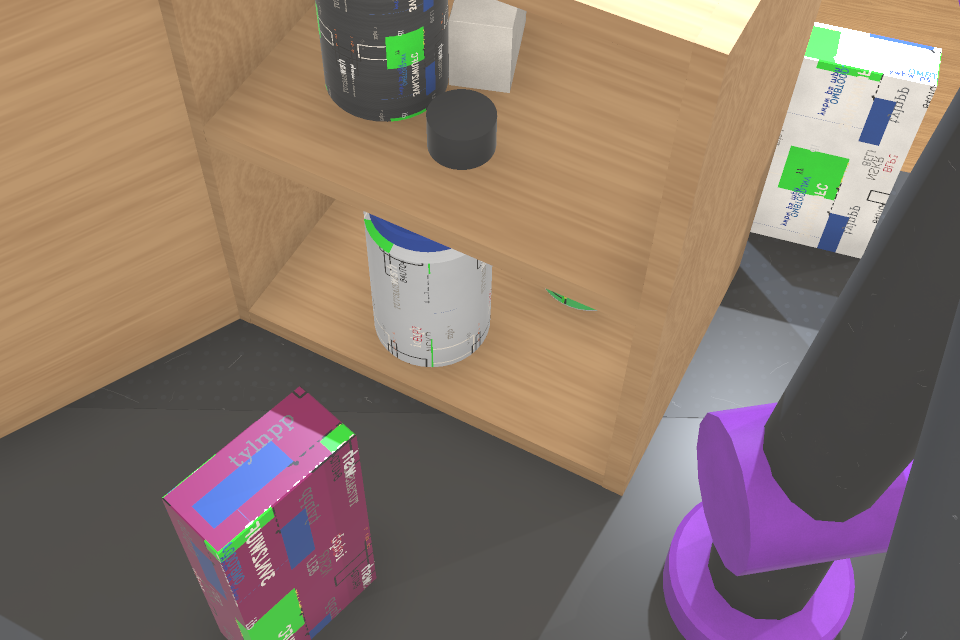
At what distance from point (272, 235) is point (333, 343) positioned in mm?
87

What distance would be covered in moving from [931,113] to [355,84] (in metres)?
1.736

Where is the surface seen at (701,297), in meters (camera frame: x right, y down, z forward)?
(0.138, -0.014, 0.766)

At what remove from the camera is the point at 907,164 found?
2.110m

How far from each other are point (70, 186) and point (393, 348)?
0.796ft

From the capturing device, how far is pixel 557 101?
0.737 meters

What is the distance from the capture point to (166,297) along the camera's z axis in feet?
2.698

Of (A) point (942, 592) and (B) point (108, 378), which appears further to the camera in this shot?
(B) point (108, 378)

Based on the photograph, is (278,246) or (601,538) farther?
(278,246)

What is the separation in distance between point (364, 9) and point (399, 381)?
284 millimetres

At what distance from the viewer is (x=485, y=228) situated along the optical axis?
68.0cm

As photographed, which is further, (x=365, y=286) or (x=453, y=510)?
(x=365, y=286)

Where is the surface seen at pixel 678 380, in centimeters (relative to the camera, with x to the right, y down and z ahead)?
(13.7, 4.2, 84.6)

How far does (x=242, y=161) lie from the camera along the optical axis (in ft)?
2.560

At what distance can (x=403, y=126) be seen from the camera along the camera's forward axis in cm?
72.4

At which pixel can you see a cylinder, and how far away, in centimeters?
(461, 129), 68.9 centimeters

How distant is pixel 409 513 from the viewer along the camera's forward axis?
31.65 inches

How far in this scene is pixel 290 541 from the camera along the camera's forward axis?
2.110ft
